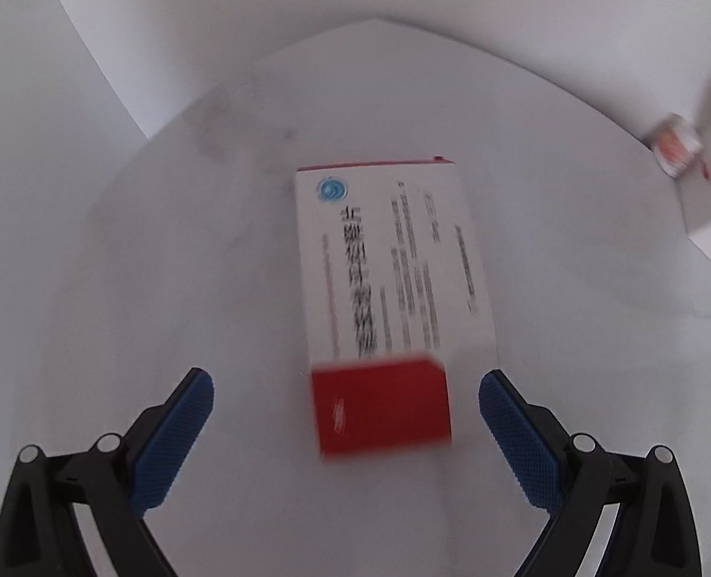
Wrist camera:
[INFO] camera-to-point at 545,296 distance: 5.8 inches
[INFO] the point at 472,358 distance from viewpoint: 5.3 inches
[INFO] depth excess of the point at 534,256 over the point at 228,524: 1.6 inches
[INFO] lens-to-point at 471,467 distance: 4.9 inches
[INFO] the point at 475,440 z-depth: 5.1 inches
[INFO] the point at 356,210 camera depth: 5.9 inches
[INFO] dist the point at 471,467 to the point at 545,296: 3.6 inches
